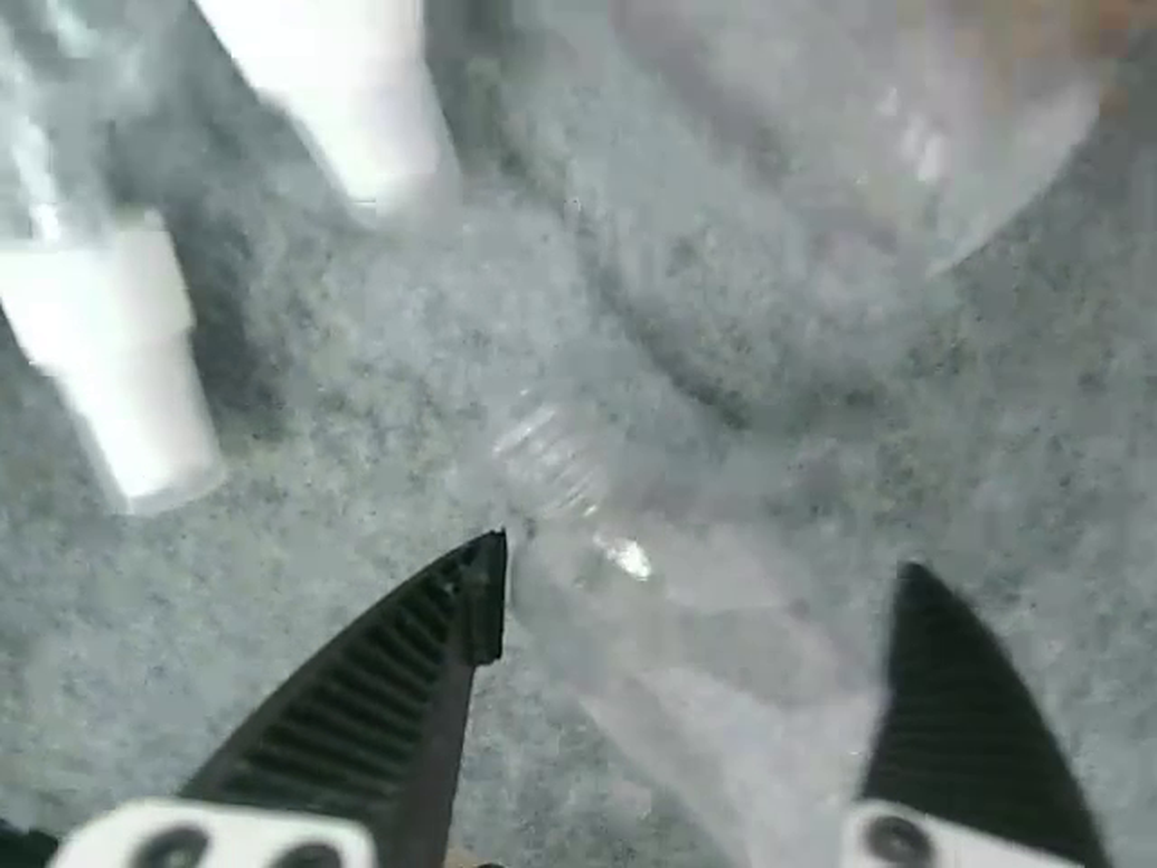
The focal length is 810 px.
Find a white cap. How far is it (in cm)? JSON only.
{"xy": [98, 311], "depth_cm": 10.7}
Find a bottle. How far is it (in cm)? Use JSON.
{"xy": [338, 64], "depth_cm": 9.0}
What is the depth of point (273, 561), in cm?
14.2
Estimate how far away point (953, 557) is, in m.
0.141
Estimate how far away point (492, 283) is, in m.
0.125
